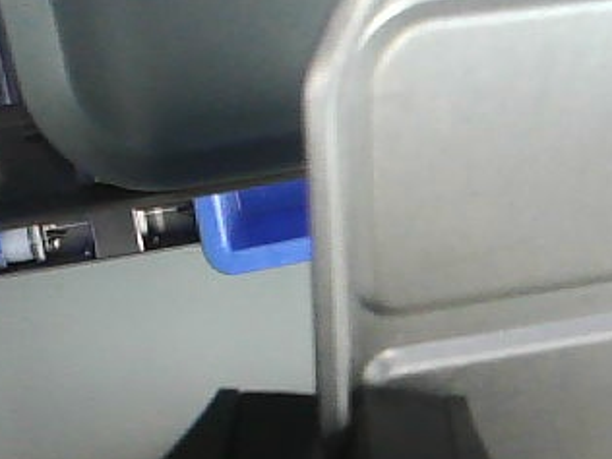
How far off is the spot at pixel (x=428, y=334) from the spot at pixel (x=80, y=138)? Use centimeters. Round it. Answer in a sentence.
The spot at pixel (x=80, y=138) and the spot at pixel (x=428, y=334) are 15 centimeters apart.

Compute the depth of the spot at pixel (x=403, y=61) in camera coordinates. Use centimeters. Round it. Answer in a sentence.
The depth of the spot at pixel (x=403, y=61) is 12 centimeters.

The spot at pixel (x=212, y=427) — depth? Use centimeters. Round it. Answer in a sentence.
The distance from the camera to the spot at pixel (x=212, y=427) is 10 centimeters.

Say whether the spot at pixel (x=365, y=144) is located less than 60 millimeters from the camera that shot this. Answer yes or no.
No.

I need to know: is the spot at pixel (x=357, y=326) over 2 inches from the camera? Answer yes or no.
Yes.

